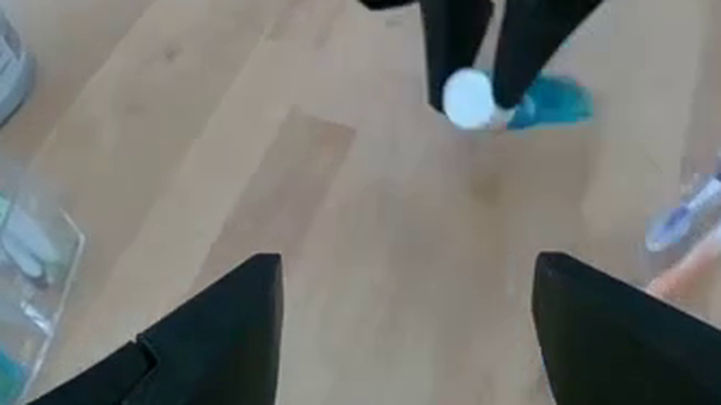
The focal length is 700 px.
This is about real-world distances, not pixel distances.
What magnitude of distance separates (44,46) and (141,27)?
0.231 feet

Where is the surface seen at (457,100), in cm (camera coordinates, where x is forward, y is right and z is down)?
(26.7, 3.7, -3.9)

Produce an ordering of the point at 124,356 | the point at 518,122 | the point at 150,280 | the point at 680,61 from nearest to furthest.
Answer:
the point at 124,356 < the point at 518,122 < the point at 150,280 < the point at 680,61

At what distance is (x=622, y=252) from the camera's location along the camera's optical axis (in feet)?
1.26

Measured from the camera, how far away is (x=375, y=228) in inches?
15.72

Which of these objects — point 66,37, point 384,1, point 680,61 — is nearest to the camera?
point 384,1

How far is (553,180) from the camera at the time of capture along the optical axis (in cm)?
41.0

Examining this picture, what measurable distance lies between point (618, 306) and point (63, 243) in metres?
0.37

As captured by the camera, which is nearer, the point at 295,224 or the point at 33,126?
the point at 295,224

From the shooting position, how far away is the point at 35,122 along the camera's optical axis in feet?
1.48

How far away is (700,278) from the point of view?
0.38 meters

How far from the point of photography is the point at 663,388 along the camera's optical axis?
73 millimetres

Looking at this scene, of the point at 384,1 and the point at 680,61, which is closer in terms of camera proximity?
the point at 384,1

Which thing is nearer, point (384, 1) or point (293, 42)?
point (384, 1)

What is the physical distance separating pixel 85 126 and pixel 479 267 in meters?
0.26

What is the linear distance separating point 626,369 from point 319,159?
353 millimetres

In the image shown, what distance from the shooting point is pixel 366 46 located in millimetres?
470

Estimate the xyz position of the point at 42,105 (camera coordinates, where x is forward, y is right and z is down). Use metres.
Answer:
(0.459, -0.213, -0.065)

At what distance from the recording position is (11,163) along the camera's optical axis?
17.18 inches

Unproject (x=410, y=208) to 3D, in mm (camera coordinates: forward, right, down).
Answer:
(405, 28, 3)

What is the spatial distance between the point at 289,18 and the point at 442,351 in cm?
25.8

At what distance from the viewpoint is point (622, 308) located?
86 mm

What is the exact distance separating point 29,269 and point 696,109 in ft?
1.30
